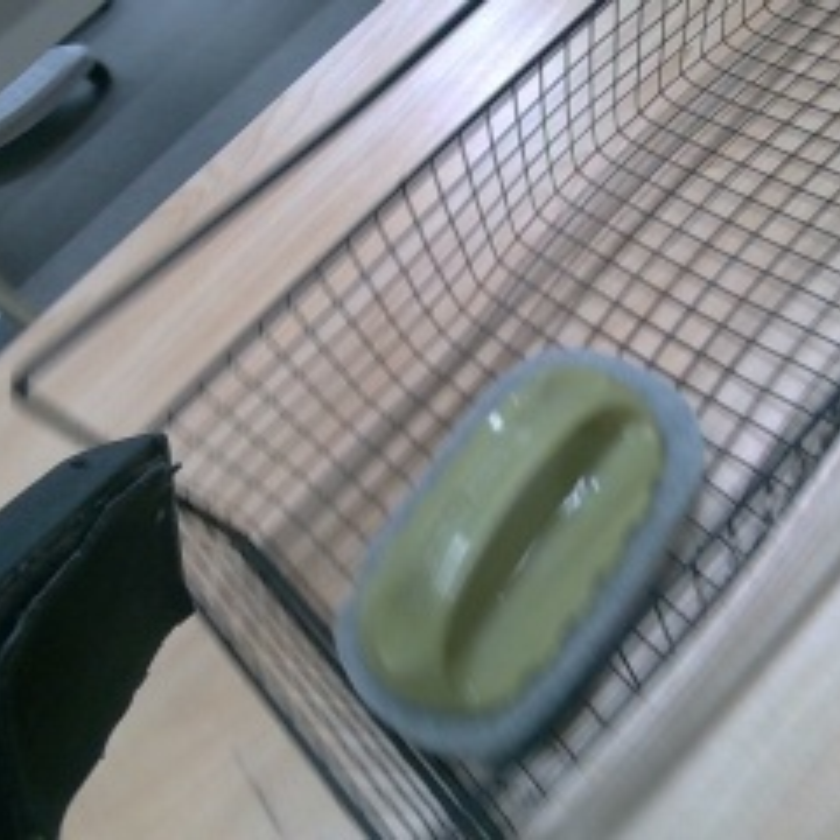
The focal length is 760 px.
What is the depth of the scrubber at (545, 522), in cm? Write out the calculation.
Actual size ≈ 13.5 cm
Endpoints: (394, 730), (652, 377)
Apparent size = √((652 - 394)² + (730 - 377)²) = 437 px
Depth = focal length · actual size / apparent size = 760 · 13.5 / 437 = 23.5 cm
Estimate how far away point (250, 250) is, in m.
0.373
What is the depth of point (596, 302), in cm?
29.3
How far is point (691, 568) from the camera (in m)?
0.236
